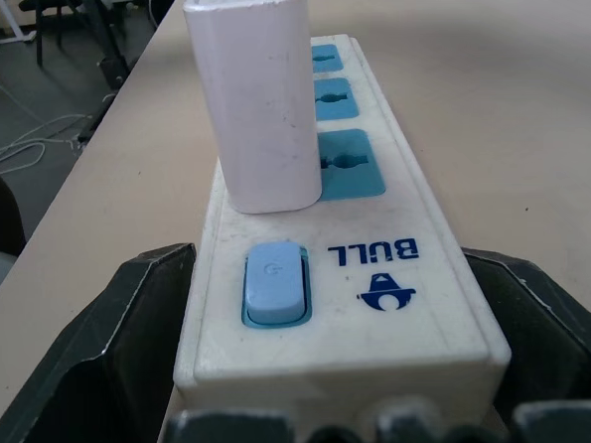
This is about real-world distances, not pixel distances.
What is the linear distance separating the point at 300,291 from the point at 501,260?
4.2cm

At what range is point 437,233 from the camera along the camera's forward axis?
8.3cm

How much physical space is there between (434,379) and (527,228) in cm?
9.0

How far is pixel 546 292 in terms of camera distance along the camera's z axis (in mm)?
70

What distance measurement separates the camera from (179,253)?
0.088m

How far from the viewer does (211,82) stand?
0.073m

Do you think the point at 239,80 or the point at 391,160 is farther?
the point at 391,160

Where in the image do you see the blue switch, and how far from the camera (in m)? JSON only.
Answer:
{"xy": [274, 283], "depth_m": 0.072}

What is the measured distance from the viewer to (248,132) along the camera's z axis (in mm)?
79

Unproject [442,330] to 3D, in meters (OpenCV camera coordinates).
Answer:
(0.025, 0.018, 0.067)

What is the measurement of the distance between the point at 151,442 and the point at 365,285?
0.048 meters

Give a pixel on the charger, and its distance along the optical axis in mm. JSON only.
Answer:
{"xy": [254, 98], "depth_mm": 74}

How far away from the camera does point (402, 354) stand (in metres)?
0.064

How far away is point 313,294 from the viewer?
0.243 feet

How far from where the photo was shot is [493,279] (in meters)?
0.079

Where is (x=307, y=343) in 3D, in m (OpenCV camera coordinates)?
(0.002, 0.021, 0.067)

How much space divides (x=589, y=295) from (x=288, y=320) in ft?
0.314

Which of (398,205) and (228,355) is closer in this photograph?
(228,355)
